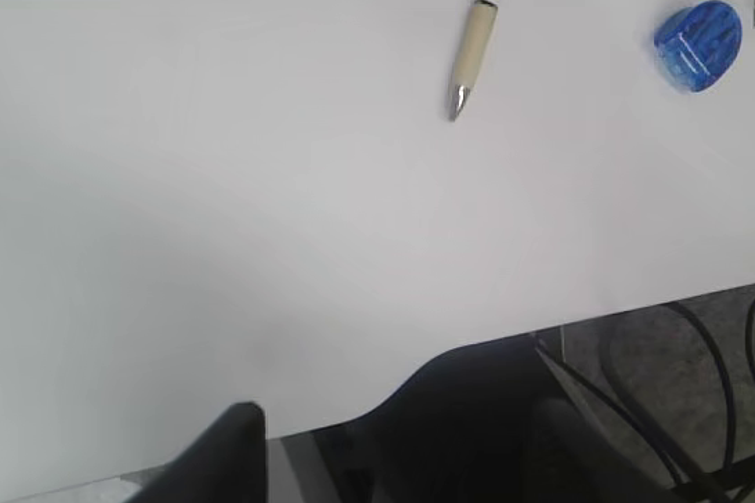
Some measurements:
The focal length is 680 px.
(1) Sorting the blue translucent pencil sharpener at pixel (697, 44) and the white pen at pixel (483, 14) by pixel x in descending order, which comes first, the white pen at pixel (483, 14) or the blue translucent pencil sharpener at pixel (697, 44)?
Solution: The blue translucent pencil sharpener.
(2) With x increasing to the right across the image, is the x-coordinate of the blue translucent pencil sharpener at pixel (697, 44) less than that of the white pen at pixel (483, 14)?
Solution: No.
